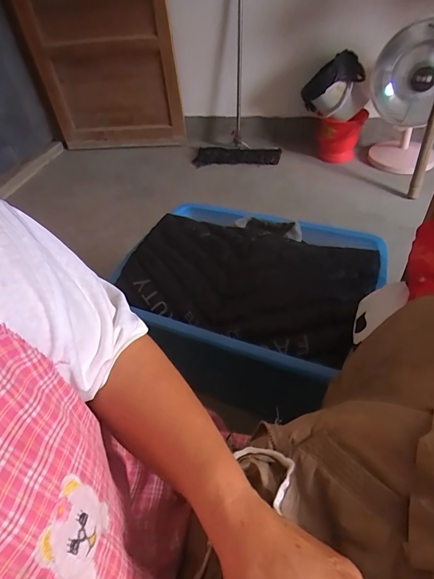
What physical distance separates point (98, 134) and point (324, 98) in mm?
1380

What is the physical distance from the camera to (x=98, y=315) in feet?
0.978

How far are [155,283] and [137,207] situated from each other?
1135mm

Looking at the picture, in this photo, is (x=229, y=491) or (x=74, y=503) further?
(x=229, y=491)

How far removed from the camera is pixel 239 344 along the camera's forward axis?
2.226 feet

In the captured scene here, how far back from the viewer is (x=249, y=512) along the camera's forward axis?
0.225 metres

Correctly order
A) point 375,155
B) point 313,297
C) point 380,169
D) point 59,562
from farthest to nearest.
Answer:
1. point 375,155
2. point 380,169
3. point 313,297
4. point 59,562

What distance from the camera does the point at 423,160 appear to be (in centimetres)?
156.4

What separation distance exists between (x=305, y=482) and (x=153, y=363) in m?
0.196

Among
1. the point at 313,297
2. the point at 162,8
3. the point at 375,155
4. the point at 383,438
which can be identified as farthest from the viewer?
the point at 375,155

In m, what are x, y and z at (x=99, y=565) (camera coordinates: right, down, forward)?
(-0.070, 0.164, 0.209)

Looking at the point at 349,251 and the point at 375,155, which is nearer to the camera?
the point at 349,251

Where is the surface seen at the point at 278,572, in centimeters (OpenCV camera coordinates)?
(3.4, 15.6, 19.4)

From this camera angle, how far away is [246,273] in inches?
30.07

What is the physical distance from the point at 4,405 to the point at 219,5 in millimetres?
1694

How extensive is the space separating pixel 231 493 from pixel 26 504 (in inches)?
4.84

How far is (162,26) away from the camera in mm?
1539

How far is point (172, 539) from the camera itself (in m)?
0.325

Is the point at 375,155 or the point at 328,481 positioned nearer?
the point at 328,481

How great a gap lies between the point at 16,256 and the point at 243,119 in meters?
2.054

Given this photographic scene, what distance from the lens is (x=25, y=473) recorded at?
0.615 feet

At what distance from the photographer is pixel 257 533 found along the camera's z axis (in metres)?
0.211

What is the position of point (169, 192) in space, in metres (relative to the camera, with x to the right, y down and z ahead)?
(-0.241, -0.492, 1.780)
